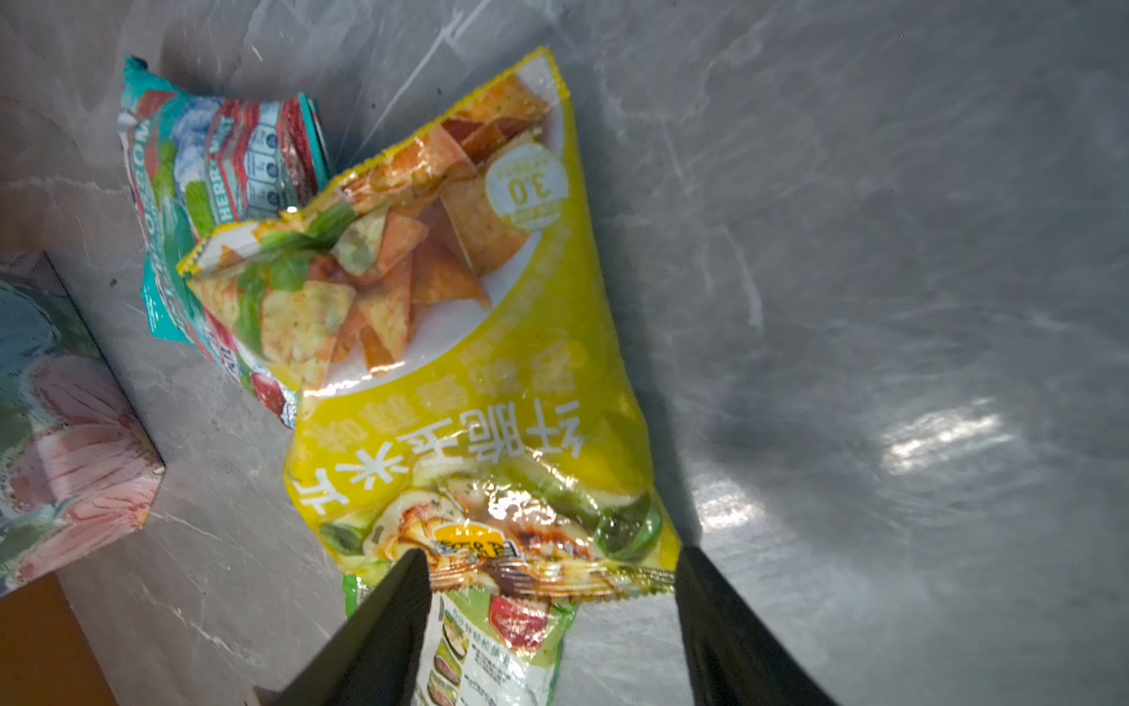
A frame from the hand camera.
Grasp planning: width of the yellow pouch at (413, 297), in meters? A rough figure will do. 0.10 meters.
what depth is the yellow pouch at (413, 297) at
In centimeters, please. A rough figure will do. 9 centimeters.
